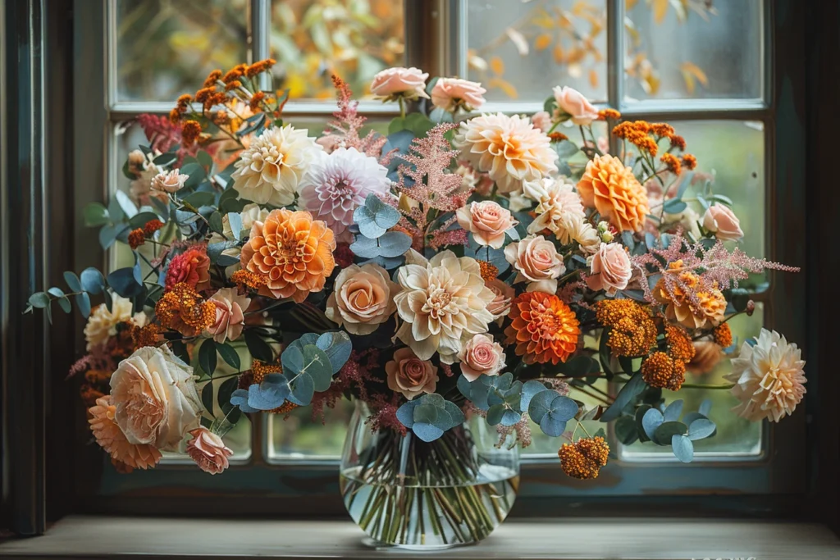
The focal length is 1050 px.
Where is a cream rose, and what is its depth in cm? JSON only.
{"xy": [154, 398], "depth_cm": 100.0}
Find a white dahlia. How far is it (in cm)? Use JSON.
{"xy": [442, 305], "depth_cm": 98.9}
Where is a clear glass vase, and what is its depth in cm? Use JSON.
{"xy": [427, 483], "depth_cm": 112.0}
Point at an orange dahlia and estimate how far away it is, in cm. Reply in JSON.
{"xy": [289, 253], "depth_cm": 99.4}
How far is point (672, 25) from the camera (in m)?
1.33
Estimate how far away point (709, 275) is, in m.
1.07
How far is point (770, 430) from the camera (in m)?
1.30
